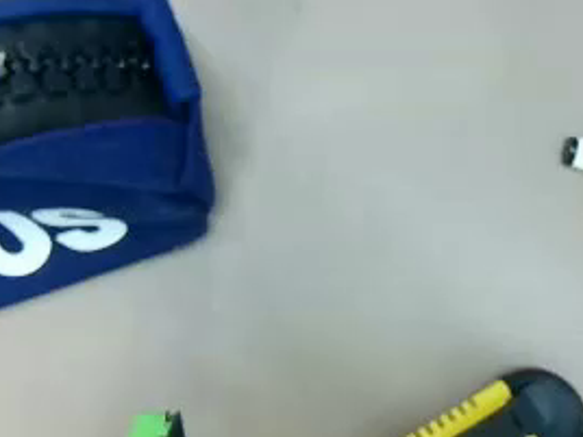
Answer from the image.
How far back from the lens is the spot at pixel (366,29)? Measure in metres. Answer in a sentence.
From the lens, the spot at pixel (366,29) is about 0.255 metres away.

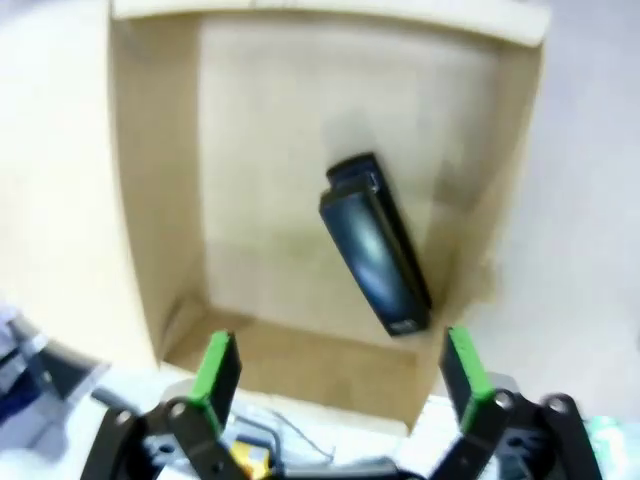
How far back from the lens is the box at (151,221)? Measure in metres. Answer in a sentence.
From the lens, the box at (151,221) is about 0.207 metres away.

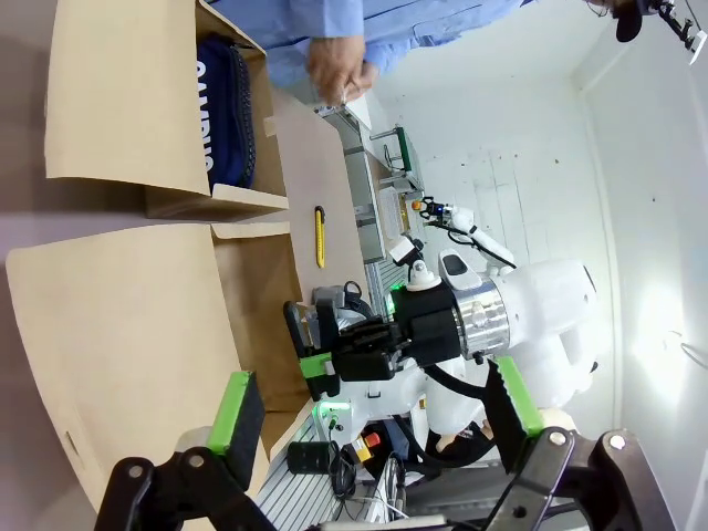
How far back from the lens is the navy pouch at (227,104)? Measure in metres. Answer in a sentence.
From the lens, the navy pouch at (227,104) is about 0.463 metres away.

